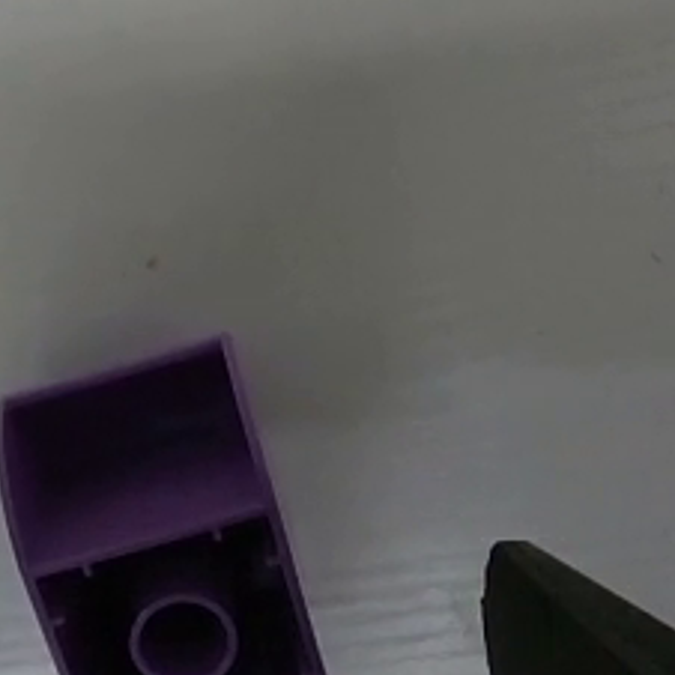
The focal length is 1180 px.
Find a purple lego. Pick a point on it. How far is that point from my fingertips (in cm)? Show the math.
Where the fingertips would meet: pixel (153, 563), depth ≈ 14.9 cm
Purple lego: pixel (135, 488), depth ≈ 16.1 cm
Ahead = object depth - fingertip depth = 16.1 - 14.9 = 1.2 cm
Right of the fingertips ≈ -0.3 cm
Down from the fingertips ≈ -0.9 cm
Total distance = √(ahead² + right² + down²) = √(1.2² + (-0.3)² + (-0.9)²) = 1.5 cm
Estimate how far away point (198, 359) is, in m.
0.172
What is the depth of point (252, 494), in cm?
15.4
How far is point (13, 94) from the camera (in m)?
0.162
